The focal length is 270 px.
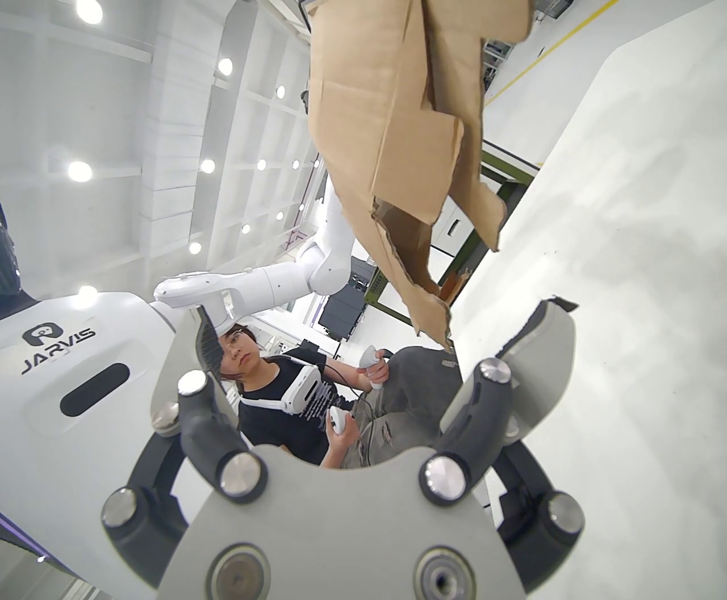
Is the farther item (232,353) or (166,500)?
(232,353)

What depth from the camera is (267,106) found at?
16.086ft

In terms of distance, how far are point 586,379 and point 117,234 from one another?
5440 millimetres

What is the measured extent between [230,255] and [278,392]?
19.009ft

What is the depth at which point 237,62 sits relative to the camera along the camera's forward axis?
4.119 metres

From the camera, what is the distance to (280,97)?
16.707ft

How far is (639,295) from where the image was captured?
22.5 cm

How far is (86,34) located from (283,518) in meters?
4.914

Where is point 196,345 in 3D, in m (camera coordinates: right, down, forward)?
(-0.056, 0.020, 0.094)

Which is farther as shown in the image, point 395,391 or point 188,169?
point 188,169

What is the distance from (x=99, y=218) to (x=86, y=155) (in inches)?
33.52

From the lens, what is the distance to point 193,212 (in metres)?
4.906

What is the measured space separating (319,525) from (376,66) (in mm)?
165

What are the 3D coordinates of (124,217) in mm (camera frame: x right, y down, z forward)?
(-3517, -1090, 3965)

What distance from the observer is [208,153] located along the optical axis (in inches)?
180.17

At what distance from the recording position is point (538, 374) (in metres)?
0.071

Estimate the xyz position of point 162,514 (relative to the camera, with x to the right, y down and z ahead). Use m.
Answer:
(-0.046, 0.054, 0.060)

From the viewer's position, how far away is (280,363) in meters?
0.846

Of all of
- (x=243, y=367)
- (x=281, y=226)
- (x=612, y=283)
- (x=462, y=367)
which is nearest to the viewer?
(x=612, y=283)

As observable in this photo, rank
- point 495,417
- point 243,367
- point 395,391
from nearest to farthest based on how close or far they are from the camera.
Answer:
point 495,417, point 395,391, point 243,367

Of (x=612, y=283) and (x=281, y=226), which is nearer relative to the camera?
(x=612, y=283)

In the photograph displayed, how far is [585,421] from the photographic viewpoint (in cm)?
22.7

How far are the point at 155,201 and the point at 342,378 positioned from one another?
4779 mm
